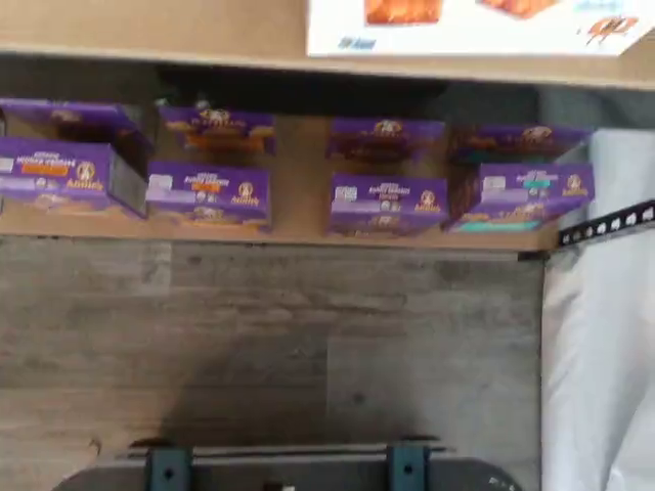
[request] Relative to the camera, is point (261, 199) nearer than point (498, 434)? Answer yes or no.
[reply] yes
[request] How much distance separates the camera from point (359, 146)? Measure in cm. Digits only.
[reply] 86.1
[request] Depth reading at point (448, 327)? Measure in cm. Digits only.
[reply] 99.4
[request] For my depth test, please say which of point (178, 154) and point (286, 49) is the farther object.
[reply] point (178, 154)
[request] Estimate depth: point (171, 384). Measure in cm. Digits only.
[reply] 95.6
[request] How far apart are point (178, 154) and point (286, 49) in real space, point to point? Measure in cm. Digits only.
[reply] 68.0
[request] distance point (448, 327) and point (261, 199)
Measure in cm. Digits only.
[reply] 42.5
